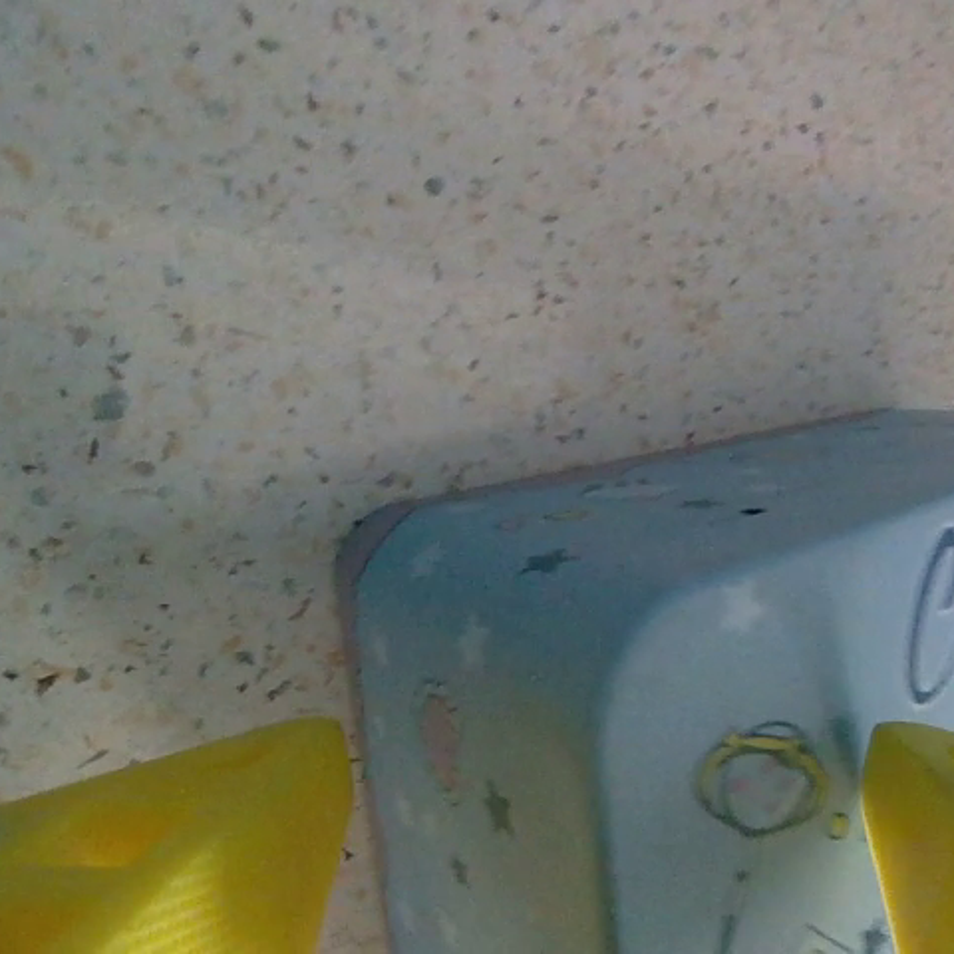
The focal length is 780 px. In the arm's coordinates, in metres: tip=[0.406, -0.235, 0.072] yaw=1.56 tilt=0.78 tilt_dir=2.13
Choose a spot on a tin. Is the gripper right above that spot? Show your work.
Tin: at (794, 636)
Spot straight below the gripper: (604, 760)
Offset right in the image ≈ 0.012 m
Offset up in the image ≈ 0.017 m
Image right, in the arm's axes = (cos(yaw), sin(yaw)) = (cos(1.56), sin(1.56)) = (0.011, 1.000)
Image up, in the arm's axes = (-sin(yaw), cos(yaw)) = (-1.000, 0.011)
Move = offset right × image right + offset up × image up = 0.012 × (0.011, 1.000) + 0.017 × (-1.000, 0.011) = (-0.017, 0.012) m
Goal = tip + move = (0.406, -0.235) + (-0.017, 0.012) = (0.389, -0.223) m
Length of the move = √((-0.017)² + 0.012²) = 0.021 m
Lined up (within 0.02 m)? 0.021 ≥ 0.02, so no
